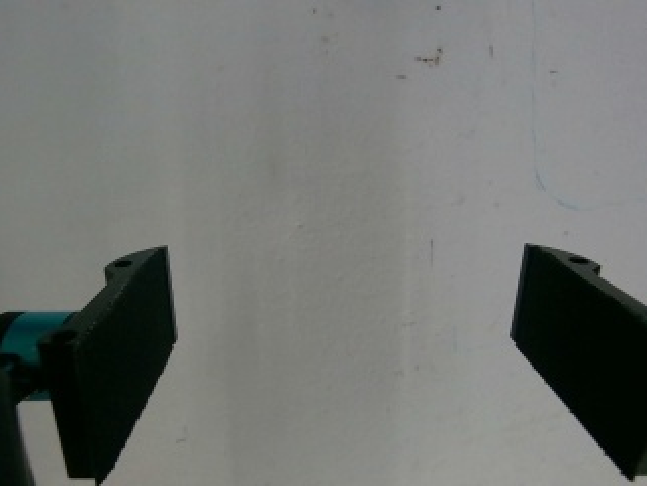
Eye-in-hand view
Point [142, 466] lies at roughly 21 centimeters from the camera.
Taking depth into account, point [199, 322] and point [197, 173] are 7 centimeters apart.
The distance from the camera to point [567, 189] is 25 centimeters.
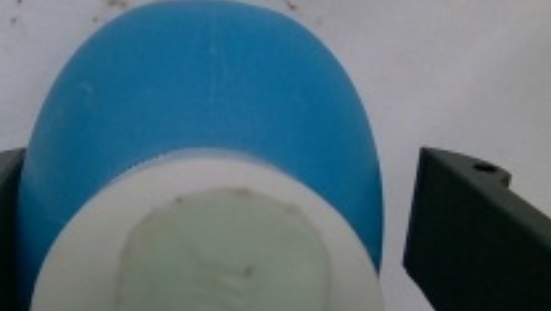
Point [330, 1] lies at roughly 24 centimeters from the camera.
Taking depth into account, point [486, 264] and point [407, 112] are 16 centimeters apart.
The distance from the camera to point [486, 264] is 9 centimeters.
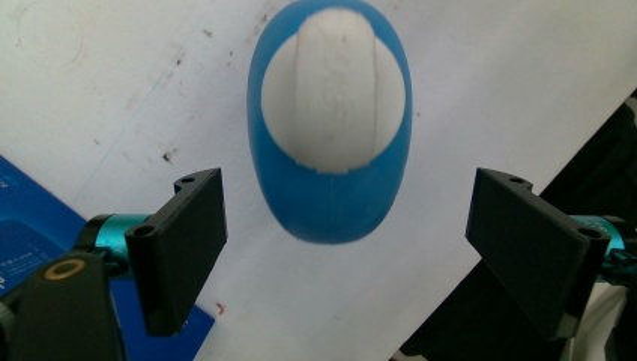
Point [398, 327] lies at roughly 28 centimeters from the camera.
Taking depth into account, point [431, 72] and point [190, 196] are 23 centimeters apart.
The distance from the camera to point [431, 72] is 25 centimeters.
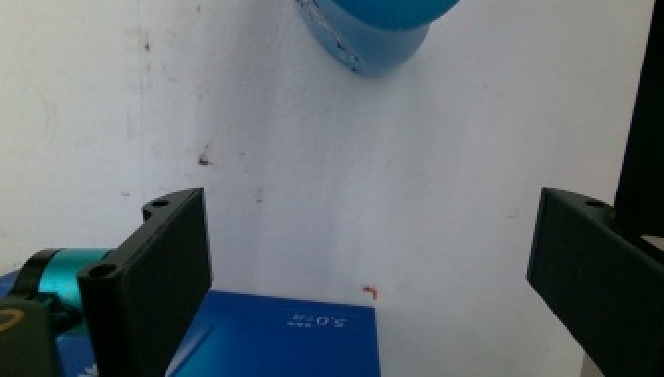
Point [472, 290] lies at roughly 28 centimeters from the camera.
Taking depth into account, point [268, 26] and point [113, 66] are 10 centimeters apart.
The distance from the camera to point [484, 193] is 27 centimeters.
